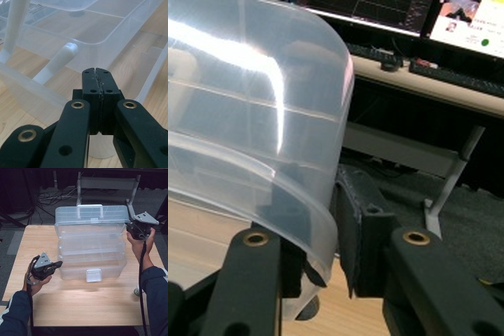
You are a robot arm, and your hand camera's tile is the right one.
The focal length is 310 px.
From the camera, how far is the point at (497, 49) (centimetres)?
That's 135.6 centimetres.
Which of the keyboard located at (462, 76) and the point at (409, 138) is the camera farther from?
The point at (409, 138) is farther.
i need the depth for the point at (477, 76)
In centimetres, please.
About 150.6 centimetres from the camera.
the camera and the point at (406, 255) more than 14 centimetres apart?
no
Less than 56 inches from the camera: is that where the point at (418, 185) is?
no
